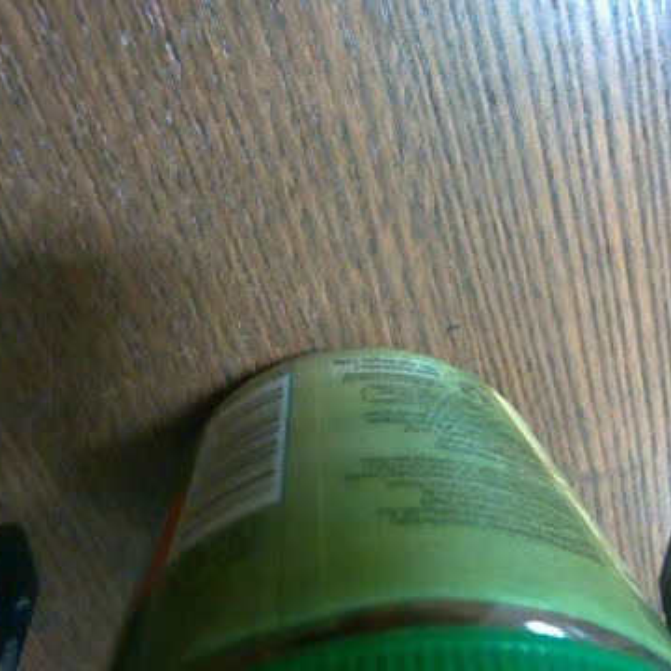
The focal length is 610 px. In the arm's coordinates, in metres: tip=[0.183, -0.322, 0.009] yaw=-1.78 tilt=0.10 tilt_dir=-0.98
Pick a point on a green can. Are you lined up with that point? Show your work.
Green can: pixel (383, 539)
Spot straight below the gripper: (346, 481)
Offset right in the picture ≈ 0.001 m
Offset up in the picture ≈ 0.030 m, ignoring height (the point only appears below the landing spot because of the viewpoint)
Picture right, in the arm's axes = (cos(yaw), sin(yaw)) = (cos(-1.78), sin(-1.78)) = (-0.208, -0.978)
Picture up, in the arm's axes = (-sin(yaw), cos(yaw)) = (0.978, -0.208)
Move = offset right × picture right + offset up × picture up = 0.001 × (-0.208, -0.978) + 0.030 × (0.978, -0.208) = (0.029, -0.007) m
Target = tip + move = (0.183, -0.322) + (0.029, -0.007) = (0.212, -0.329) m
Distance to move = √(0.029² + (-0.007)²) = 0.030 m
Lined up (within 0.02 m)? 0.030 ≥ 0.02, so no
